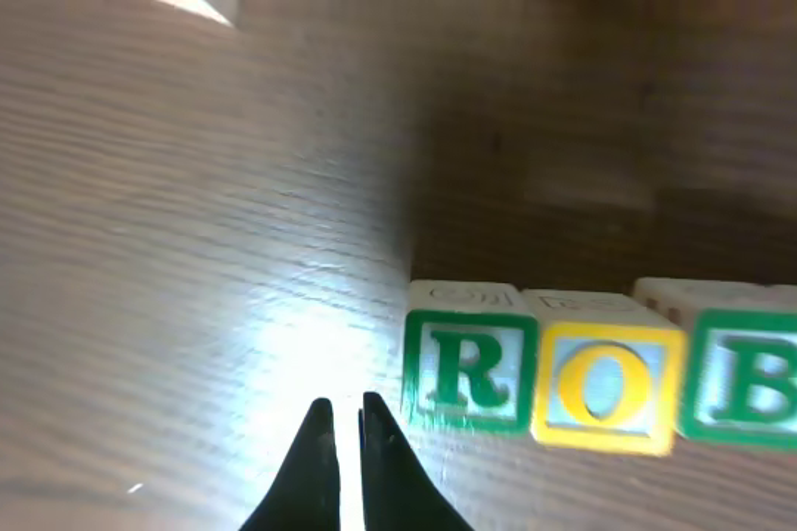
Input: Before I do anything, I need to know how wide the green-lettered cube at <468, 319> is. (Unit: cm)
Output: Approximately 2.9 cm.
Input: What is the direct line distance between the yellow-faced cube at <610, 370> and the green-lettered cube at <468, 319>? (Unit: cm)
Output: Around 3.3 cm.
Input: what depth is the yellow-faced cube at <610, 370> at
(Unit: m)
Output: Depth: 0.107 m.
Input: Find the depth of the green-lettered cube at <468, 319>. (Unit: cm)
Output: Roughly 11.0 cm from the viewpoint.
